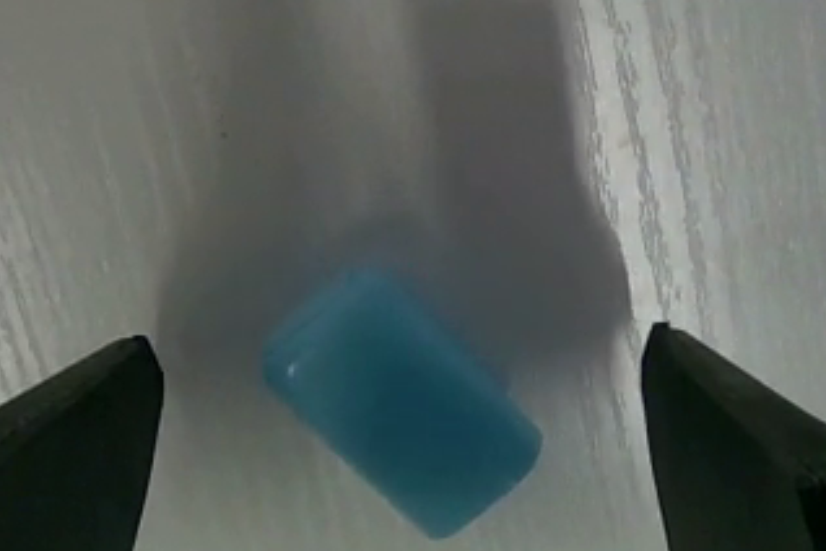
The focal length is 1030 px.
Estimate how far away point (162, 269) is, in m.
0.154
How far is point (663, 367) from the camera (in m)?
0.132
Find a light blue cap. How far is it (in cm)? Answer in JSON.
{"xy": [398, 396], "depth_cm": 14.8}
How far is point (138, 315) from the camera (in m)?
0.156
